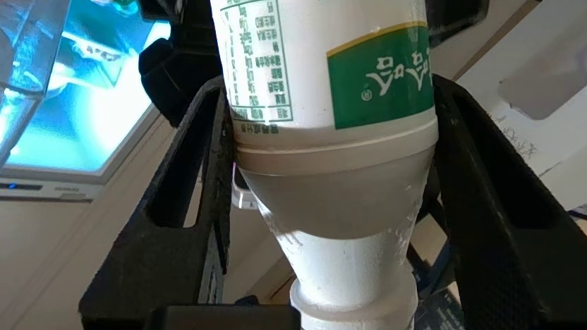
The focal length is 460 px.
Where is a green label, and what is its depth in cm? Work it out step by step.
Pixel: (379, 72)
Opposite edges: (374, 34), (388, 120)
Span in the image = √((388 - 374)² + (120 - 34)²) = 87 px
Physical span ≈ 1.7 cm
Distance from the camera = focal length · physical span / span in the image = 460 · 1.7 / 87 = 9.0 cm
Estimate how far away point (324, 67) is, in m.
0.085
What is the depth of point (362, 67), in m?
0.086
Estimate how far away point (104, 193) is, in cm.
109.6
